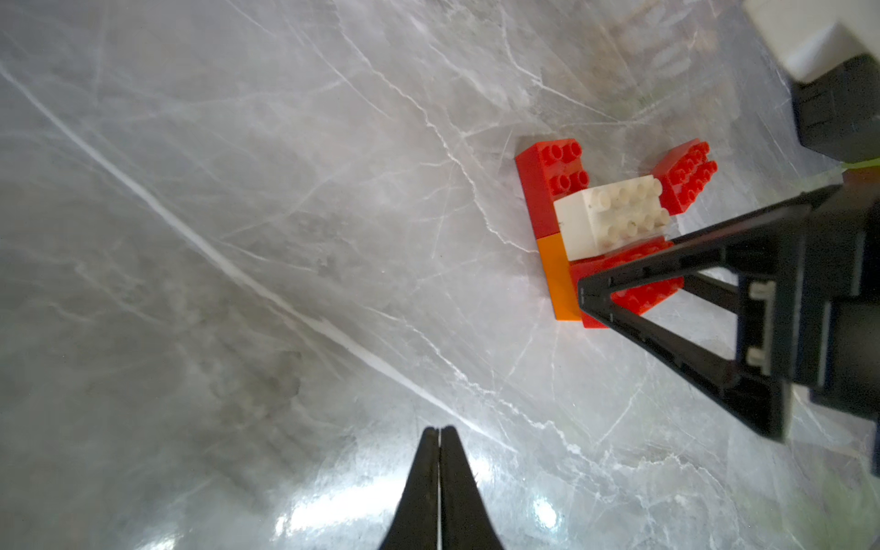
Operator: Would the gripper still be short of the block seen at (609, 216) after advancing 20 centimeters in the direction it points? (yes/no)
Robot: no
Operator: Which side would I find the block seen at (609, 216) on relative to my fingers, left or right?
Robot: right
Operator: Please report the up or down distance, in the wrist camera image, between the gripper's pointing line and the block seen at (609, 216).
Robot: up by 4.0 centimeters
